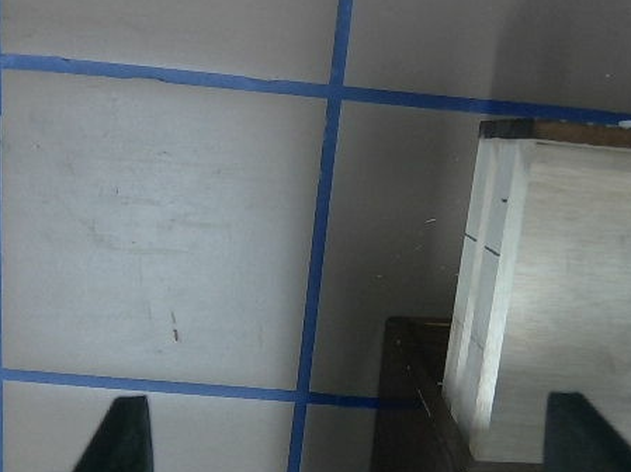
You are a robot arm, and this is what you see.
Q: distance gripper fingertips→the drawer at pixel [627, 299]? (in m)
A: Around 0.277m
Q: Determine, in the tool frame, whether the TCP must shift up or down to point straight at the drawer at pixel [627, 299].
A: Down
